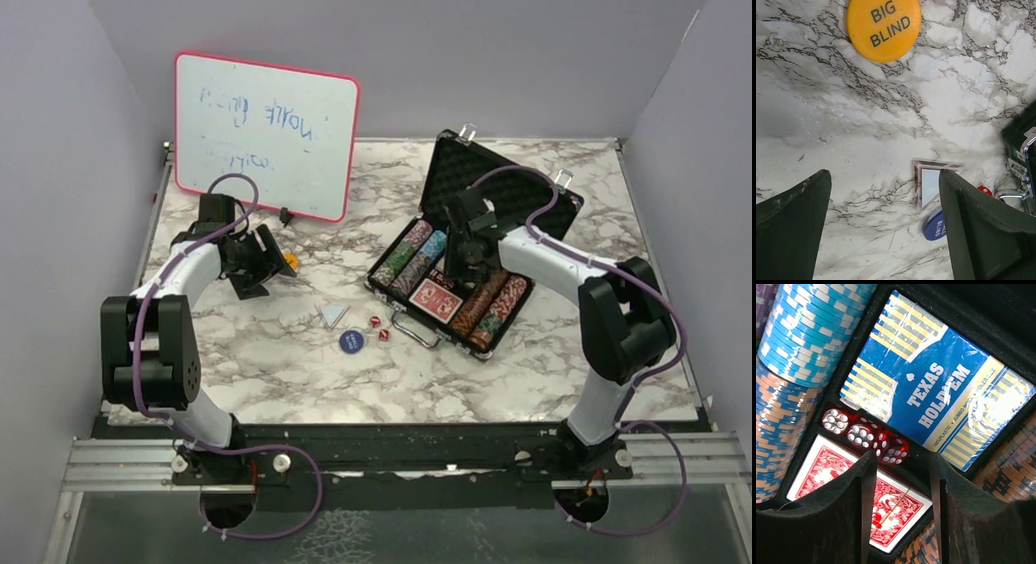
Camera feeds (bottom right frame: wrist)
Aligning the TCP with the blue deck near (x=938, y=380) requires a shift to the right.
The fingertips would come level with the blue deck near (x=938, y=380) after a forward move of 25 millimeters.
